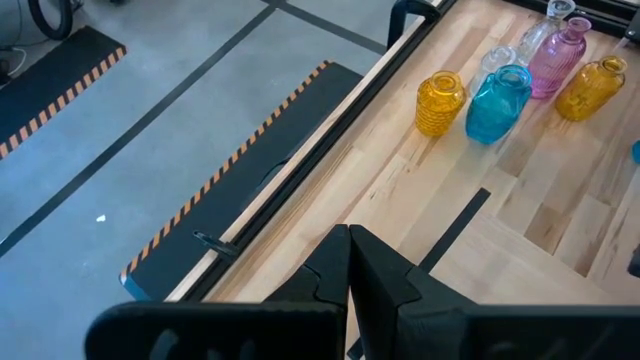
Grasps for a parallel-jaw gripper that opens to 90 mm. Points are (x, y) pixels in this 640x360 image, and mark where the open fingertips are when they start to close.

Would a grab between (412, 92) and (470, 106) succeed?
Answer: No

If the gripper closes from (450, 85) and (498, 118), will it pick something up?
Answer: No

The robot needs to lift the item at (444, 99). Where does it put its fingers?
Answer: [[415, 85], [460, 116]]

